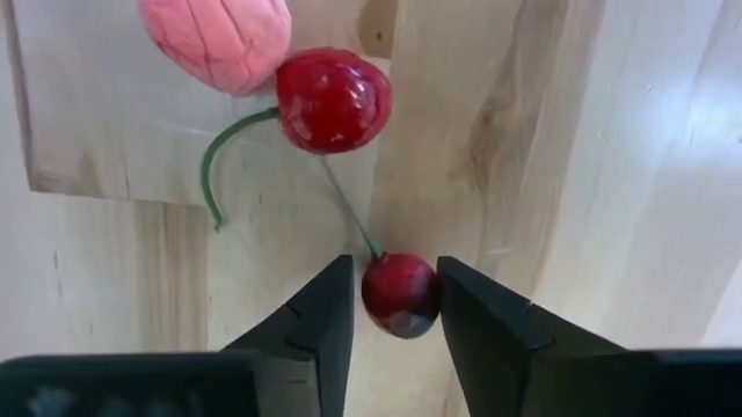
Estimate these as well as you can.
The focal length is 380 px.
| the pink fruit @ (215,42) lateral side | left |
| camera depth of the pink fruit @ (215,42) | 6.9cm |
